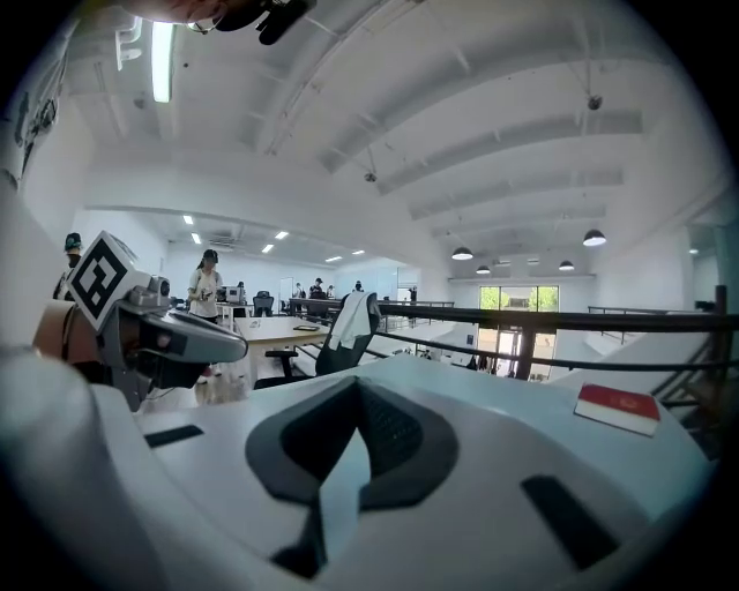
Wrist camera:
**Say whether the surface at 415,180 is located less than 6 m from the camera that shot this.**
Yes

**Checking: how far is the surface at 450,181 from my camera right now? Answer in a sentence.**
That's 3.47 m.

**How far away from the viewer does the surface at 500,249 sit? Answer in a sentence.**
I'd say 5.19 m.

**I'd like the distance from the camera to the surface at 280,149. Answer in a sentence.**
The camera is 2.42 m from the surface at 280,149.

**What's the depth to the surface at 338,335? Tell me briefly.**
1.15 m.

**Depth order question: does the surface at 497,242 come after the surface at 495,209 going away from the camera?**
Yes

